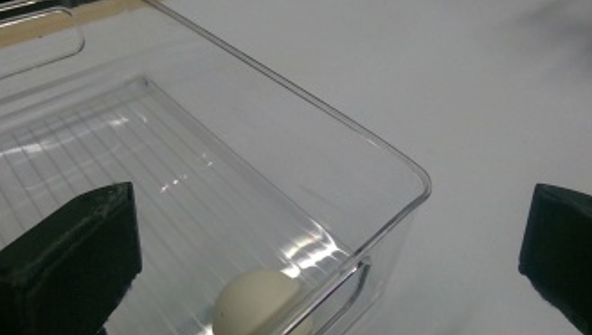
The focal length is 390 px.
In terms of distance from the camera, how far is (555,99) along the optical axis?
1.074 ft

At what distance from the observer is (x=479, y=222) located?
0.235 m

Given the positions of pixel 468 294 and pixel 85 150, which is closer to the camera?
pixel 468 294

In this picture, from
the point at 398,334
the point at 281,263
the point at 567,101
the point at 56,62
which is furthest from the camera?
the point at 567,101

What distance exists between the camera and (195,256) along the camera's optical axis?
209mm

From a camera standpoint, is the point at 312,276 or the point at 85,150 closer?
the point at 312,276

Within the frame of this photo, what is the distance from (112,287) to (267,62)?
299mm

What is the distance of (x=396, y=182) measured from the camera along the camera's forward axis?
164 mm

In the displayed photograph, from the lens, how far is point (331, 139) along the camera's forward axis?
184 mm

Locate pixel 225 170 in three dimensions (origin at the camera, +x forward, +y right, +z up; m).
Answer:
(0.255, -0.046, -0.002)

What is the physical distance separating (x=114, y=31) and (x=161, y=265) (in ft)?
0.599

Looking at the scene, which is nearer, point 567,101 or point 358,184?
point 358,184

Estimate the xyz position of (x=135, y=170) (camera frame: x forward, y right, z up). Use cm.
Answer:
(25.1, -10.3, -0.2)

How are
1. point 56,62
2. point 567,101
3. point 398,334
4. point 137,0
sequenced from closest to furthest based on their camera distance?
1. point 398,334
2. point 137,0
3. point 56,62
4. point 567,101

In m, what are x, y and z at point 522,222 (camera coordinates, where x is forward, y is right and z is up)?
(0.237, 0.138, -0.034)

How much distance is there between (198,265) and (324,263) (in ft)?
0.220

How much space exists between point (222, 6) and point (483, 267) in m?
0.362

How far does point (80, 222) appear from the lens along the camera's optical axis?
0.069 metres

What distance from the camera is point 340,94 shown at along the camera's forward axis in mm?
322

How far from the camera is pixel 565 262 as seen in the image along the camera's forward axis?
7.7 centimetres

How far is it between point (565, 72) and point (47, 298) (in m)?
0.428

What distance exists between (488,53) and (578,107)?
0.095 metres

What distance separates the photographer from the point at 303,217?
23.1 centimetres
